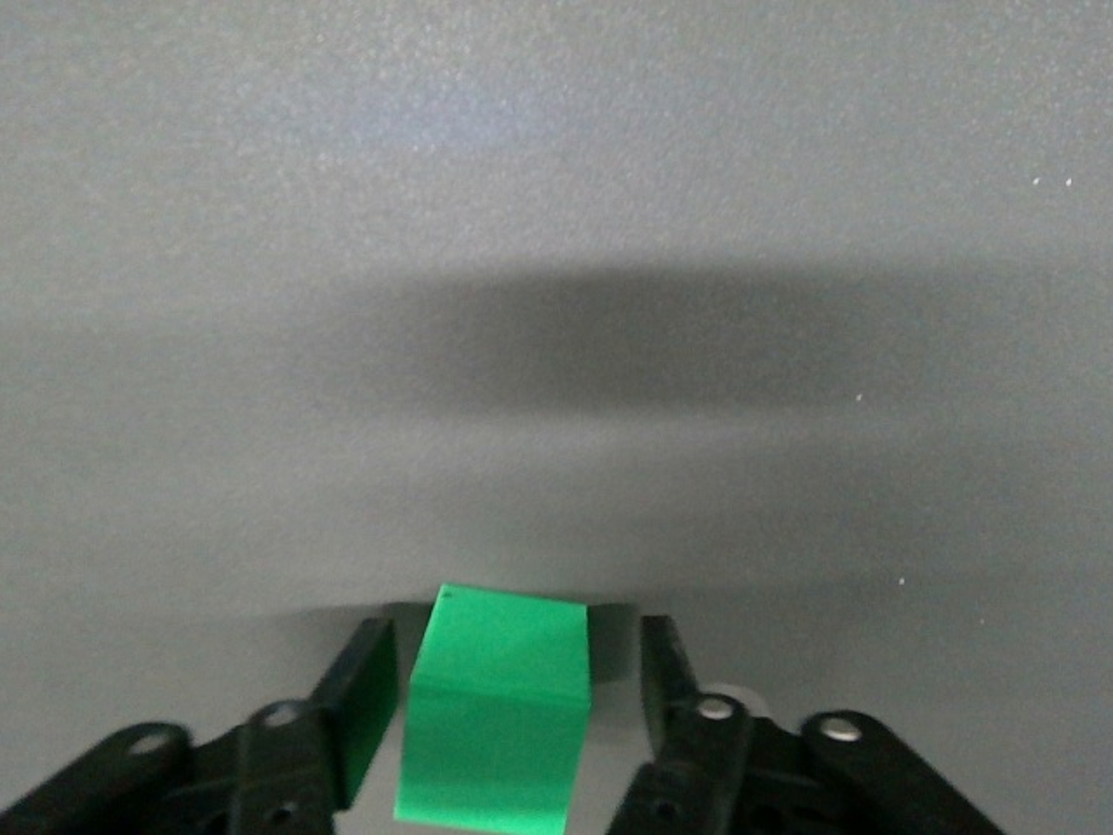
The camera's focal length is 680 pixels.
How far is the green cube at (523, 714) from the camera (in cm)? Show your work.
Real size ≈ 3.3 cm
Edges: (410, 700), (587, 723)
Apparent size = sqrt((587 - 410)^2 + (723 - 700)^2) = 178 px
Distance from the camera = focal length * real size / apparent size = 680 * 3.3 / 178 = 12.6 cm
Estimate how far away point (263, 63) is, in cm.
12.1
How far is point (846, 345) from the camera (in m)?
0.135
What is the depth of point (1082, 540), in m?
0.147
